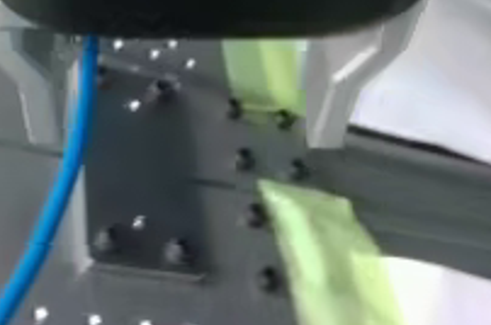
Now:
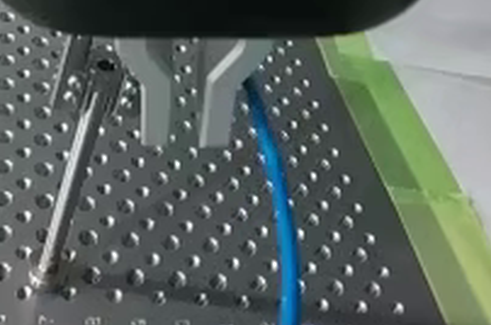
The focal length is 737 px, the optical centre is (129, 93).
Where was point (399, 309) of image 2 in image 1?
[190, 65]
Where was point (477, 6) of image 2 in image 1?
out of view
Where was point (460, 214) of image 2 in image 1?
hidden
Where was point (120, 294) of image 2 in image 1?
out of view
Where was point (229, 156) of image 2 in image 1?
out of view
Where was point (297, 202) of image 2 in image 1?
out of view
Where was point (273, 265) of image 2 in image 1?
hidden
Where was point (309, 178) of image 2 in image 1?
out of view
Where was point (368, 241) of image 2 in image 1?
hidden
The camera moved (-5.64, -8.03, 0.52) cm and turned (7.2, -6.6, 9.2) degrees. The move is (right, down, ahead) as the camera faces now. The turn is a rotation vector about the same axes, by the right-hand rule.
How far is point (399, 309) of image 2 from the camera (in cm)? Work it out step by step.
Match in image 1: (190, 65)
Lens distortion: small
Corrected for the turn = (190, 65) rotated by (-7.2, 6.6, -9.2) degrees = (279, 141)
Shift in y = 141 - 309 = -168 px
Pixels from centre = 141 - 93 = 48 px
Depth = (focal length · move down - pixels from centre · move ahead) / shift = (737 · (-8.03) - 48 · 0.52) / (-168) = (-5918.11 - 24.96) / (-168) = -5943.07 / (-168) = 35.4 cm
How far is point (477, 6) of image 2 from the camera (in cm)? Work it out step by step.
Match in image 1: out of view, so can't triangulate
Estimated depth ≈ 63.0 cm
